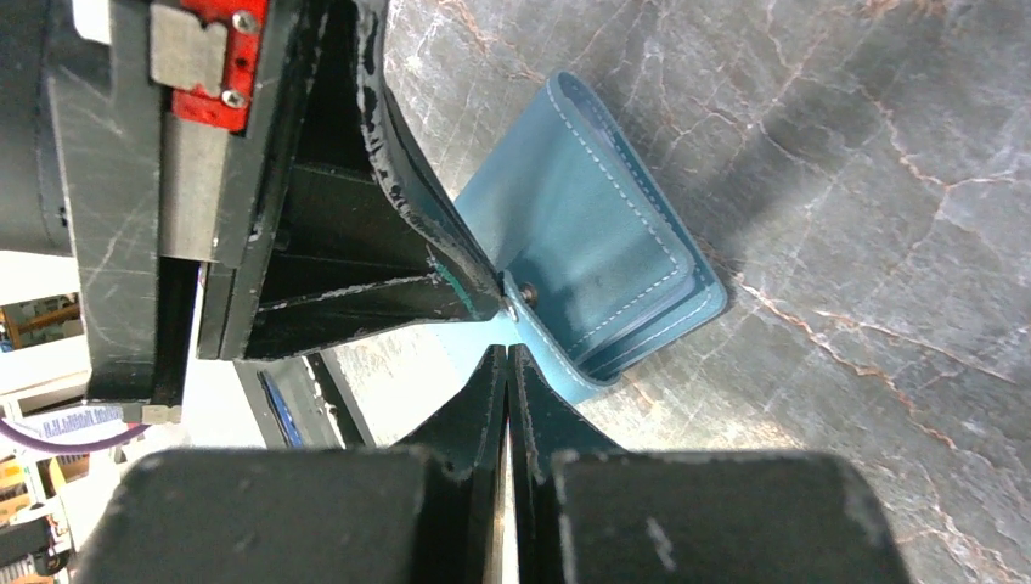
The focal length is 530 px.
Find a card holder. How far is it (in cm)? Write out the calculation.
Pixel: (563, 207)
Opposite edges: (506, 135), (649, 353)
Apparent size = sqrt((649 - 506)^2 + (353 - 135)^2) = 261 px
Actual size: about 7.8 cm
Depth = focal length * actual size / apparent size = 530 * 7.8 / 261 = 15.8 cm
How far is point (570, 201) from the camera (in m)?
0.147
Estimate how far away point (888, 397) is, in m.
0.119
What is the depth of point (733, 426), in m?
0.146
